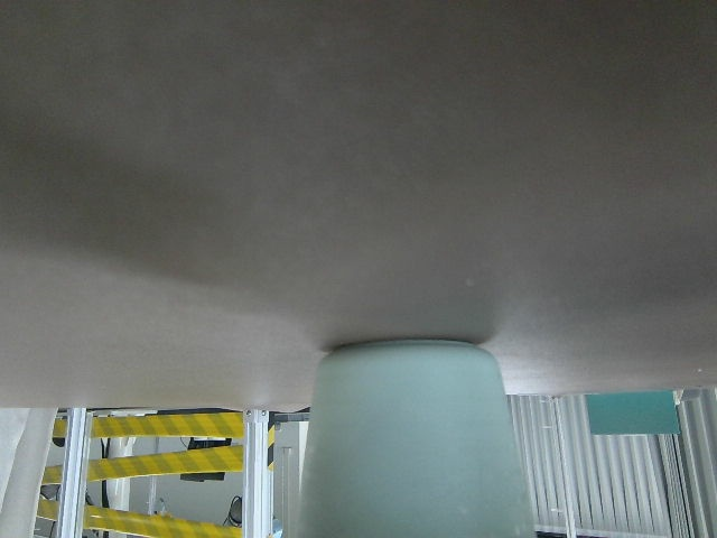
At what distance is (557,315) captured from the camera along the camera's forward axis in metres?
0.120

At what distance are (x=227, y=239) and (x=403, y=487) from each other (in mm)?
83

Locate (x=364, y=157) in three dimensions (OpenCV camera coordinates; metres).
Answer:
(0.000, -0.009, 0.043)

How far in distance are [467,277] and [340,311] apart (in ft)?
0.107

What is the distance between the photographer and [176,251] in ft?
0.214

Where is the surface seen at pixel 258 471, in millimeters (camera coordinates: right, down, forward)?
(-165, 325, 851)

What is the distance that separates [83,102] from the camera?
1.34 inches

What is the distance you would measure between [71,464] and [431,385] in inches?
52.81

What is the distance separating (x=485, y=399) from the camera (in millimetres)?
140

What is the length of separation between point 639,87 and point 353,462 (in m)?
0.111

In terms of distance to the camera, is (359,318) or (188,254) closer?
(188,254)

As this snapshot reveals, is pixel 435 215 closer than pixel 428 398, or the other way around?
pixel 435 215

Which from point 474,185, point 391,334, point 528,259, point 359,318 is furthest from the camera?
point 391,334

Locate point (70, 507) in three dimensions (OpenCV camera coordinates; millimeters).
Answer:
(-663, 539, 1189)

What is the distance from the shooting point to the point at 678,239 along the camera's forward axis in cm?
6.7

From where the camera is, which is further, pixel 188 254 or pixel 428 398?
pixel 428 398

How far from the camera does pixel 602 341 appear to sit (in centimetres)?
17.1

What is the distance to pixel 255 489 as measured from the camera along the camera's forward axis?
0.843 metres

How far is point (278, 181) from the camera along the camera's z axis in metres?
0.047

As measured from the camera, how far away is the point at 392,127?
0.038m

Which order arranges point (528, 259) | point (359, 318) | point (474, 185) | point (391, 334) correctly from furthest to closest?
point (391, 334) → point (359, 318) → point (528, 259) → point (474, 185)

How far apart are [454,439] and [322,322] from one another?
0.044 metres

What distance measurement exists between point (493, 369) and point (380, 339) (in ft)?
0.118
